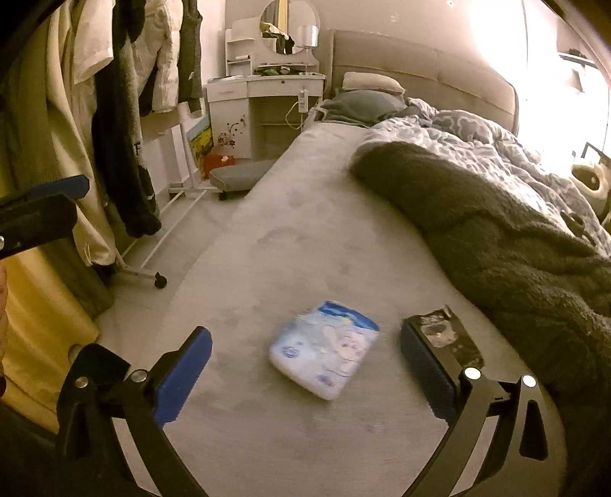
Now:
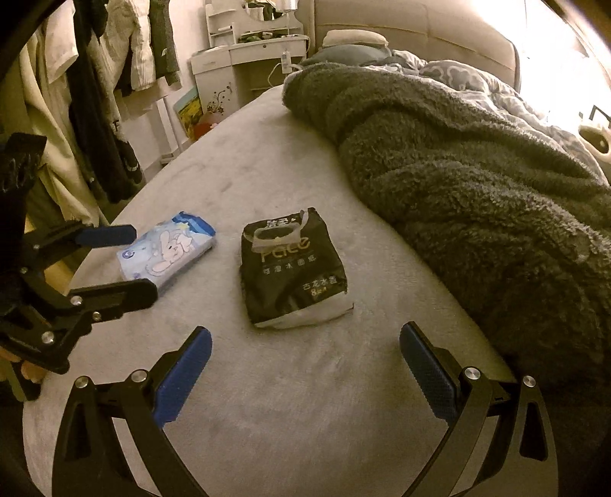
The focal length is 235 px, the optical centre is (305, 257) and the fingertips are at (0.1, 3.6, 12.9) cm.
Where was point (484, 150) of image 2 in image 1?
[531, 246]
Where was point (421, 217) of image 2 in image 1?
[507, 309]
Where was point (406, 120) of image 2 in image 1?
[491, 226]
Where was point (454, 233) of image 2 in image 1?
[527, 320]
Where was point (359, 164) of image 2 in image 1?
[460, 261]
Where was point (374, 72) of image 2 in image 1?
[460, 168]
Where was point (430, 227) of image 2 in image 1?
[513, 316]
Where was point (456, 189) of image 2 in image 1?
[528, 291]
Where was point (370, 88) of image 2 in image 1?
[468, 193]
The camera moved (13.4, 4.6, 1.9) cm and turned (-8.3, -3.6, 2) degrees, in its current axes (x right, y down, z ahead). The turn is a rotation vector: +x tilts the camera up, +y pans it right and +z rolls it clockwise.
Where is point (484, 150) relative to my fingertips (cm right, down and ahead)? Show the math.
Match in image 1: (531, 246)
Lens distortion: too large to triangulate
Estimated depth ≈ 14.5 cm
Right of the camera ≈ 15.7 cm
Down from the camera ≈ -9.5 cm
From the fingertips = (right, down, depth) - fingertips = (15.7, -9.5, 14.5) - (0.1, 3.6, 12.9) = (15.6, -13.1, 1.6) cm
Between the fingers? no
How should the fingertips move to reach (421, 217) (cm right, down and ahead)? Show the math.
Match in image 1: (507, 309)
Lens distortion: too large to triangulate
Estimated depth ≈ 13.6 cm
Right of the camera ≈ 7.5 cm
Down from the camera ≈ -2.6 cm
From the fingertips = (right, down, depth) - fingertips = (7.5, -2.6, 13.6) - (0.1, 3.6, 12.9) = (7.4, -6.2, 0.7) cm
Between the fingers? no
